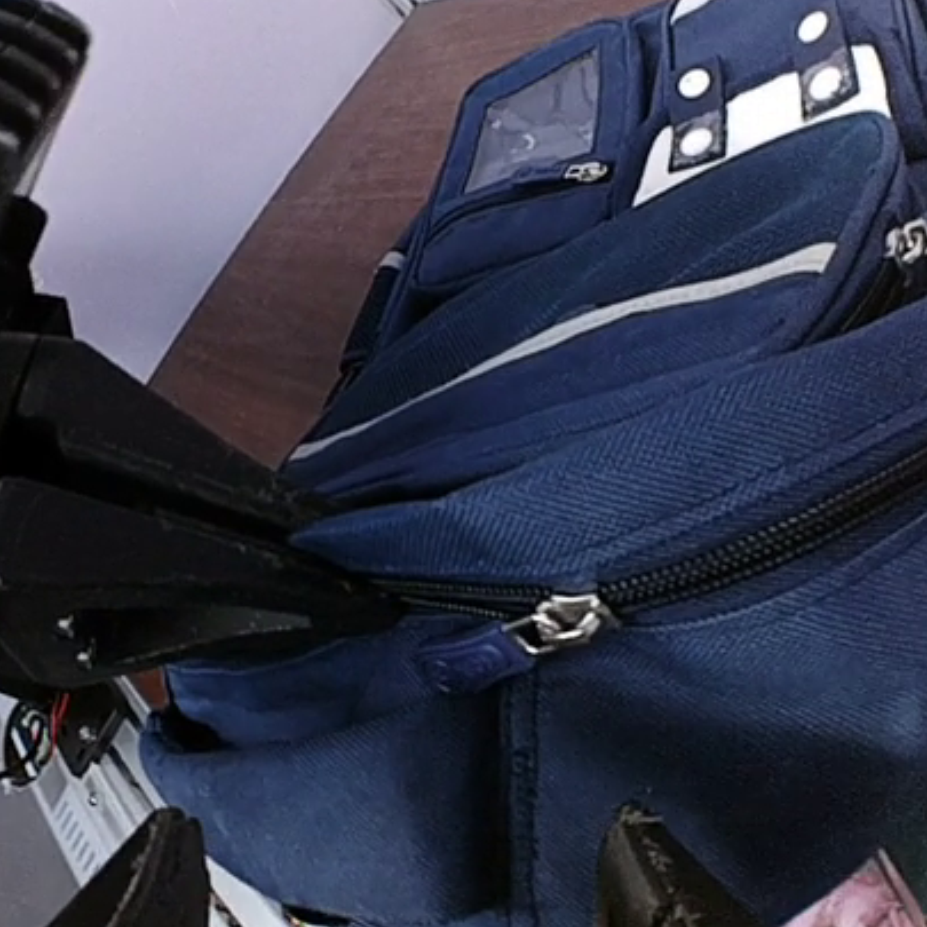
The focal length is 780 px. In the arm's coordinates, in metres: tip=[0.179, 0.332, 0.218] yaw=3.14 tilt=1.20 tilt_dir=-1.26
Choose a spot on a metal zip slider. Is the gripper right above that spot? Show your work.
Metal zip slider: at (564, 621)
Where the gripper would land: (552, 867)
Offset right in the picture: about 0.019 m
Offset up in the picture: about 0.035 m
Picture right, in the arm's axes = (cos(yaw), sin(yaw)) = (cos(3.14), sin(3.14)) = (-1.000, 0.002)
Picture up, in the arm's axes = (-sin(yaw), cos(yaw)) = (-0.002, -1.000)
Move = offset right * picture right + offset up * picture up = 0.019 * (-1.000, 0.002) + 0.035 * (-0.002, -1.000) = (-0.019, -0.035) m
New position = tip + move = (0.179, 0.332) + (-0.019, -0.035) = (0.160, 0.297) m
Length of the move = sqrt((-0.019)^2 + (-0.035)^2) = 0.040 m
Lined up (within 0.02 m)? 0.040 >= 0.02, so no
